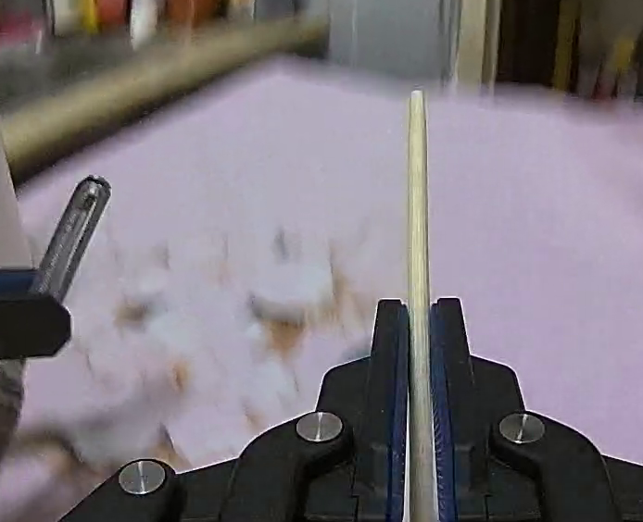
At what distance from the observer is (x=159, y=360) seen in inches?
9.76

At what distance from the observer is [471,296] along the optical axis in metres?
0.277

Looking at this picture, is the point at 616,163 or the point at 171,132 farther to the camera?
the point at 171,132

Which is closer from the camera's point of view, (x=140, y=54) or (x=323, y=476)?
(x=323, y=476)

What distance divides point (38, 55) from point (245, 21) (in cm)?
35.4

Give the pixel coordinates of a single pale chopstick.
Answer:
(416, 199)

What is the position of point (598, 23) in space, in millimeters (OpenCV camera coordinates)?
(972, -825, 1713)

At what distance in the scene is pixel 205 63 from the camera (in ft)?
2.148

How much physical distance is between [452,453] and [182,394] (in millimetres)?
171

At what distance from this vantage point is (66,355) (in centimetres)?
25.0

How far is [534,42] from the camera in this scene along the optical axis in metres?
1.407

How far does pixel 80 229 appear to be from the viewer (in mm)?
174

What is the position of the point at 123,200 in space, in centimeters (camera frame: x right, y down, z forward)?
(-13.7, -3.8, 37.7)

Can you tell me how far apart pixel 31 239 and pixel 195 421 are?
0.630 ft

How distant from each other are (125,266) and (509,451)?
0.273m

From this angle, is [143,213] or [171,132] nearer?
[143,213]

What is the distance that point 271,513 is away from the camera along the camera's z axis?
69mm

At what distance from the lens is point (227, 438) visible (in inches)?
8.48
